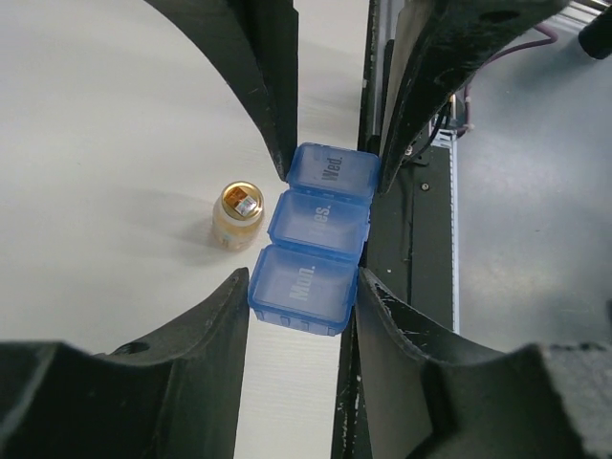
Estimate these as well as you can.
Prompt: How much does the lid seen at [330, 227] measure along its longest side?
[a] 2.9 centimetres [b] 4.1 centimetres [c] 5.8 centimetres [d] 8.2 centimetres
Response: b

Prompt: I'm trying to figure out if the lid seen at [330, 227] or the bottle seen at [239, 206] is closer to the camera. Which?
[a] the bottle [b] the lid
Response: b

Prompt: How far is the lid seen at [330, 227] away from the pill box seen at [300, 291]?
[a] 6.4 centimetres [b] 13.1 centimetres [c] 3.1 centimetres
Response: c

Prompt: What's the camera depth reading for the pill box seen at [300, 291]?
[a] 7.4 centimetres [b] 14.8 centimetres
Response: b

